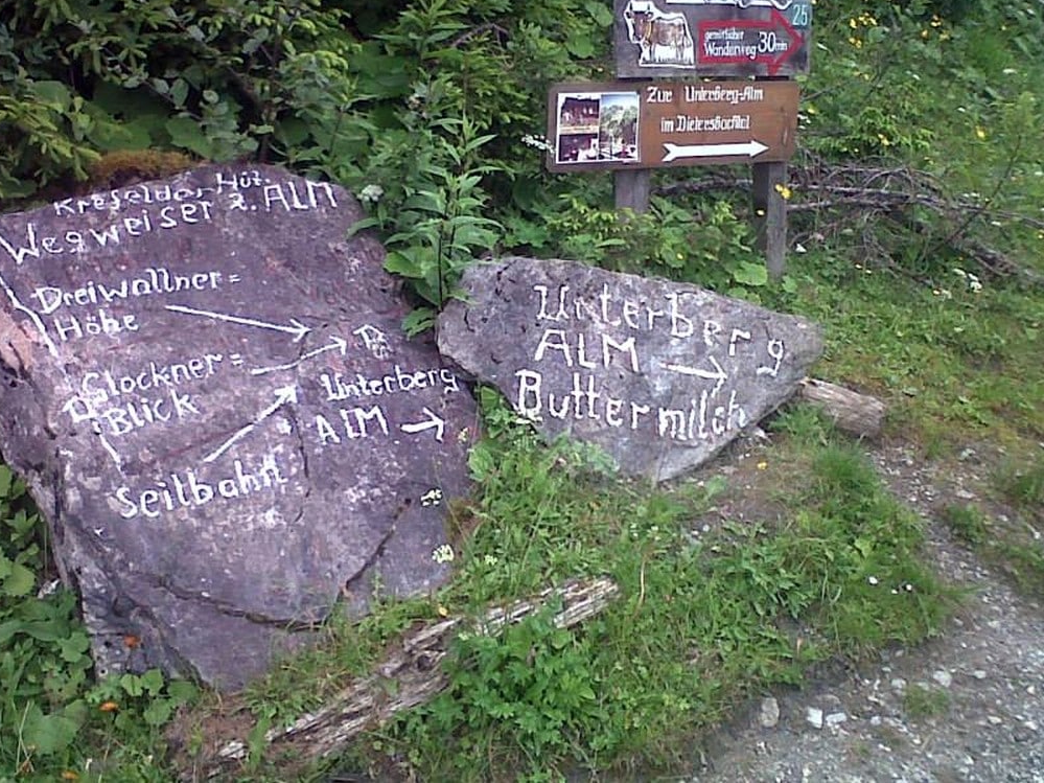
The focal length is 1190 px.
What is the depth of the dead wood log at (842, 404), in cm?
524.6
